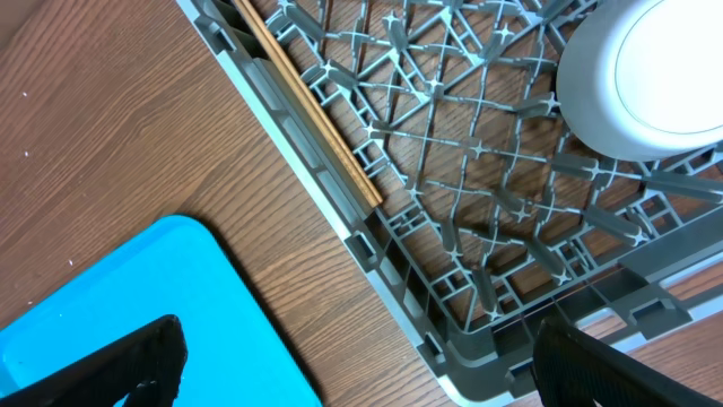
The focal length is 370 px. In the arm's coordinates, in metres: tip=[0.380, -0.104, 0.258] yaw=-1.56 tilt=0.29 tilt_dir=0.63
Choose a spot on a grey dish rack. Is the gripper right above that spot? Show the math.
Grey dish rack: at (472, 348)
Spot straight below the gripper: (407, 187)
Offset right in the picture ≈ 0.063 m
Offset up in the picture ≈ -0.135 m
Picture right, in the arm's axes = (cos(yaw), sin(yaw)) = (cos(-1.56), sin(-1.56)) = (0.011, -1.000)
Picture up, in the arm's axes = (-sin(yaw), cos(yaw)) = (1.000, 0.011)
Move = offset right · picture right + offset up · picture up = 0.063 · (0.011, -1.000) + (-0.135) · (1.000, 0.011) = (-0.134, -0.064) m
Goal = tip + move = (0.380, -0.104) + (-0.134, -0.064) = (0.246, -0.168) m
Length of the move = √((-0.134)² + (-0.064)²) = 0.148 m
Lined up (within 0.02 m)? 0.148 ≥ 0.02, so no
